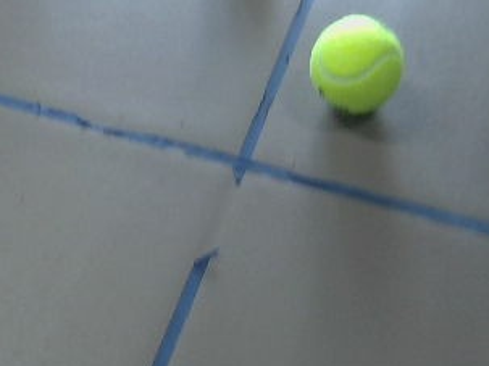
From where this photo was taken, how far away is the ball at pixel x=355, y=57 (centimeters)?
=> Its depth is about 54.2 centimeters.
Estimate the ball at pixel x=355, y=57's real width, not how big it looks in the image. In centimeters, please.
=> Roughly 7.0 centimeters.
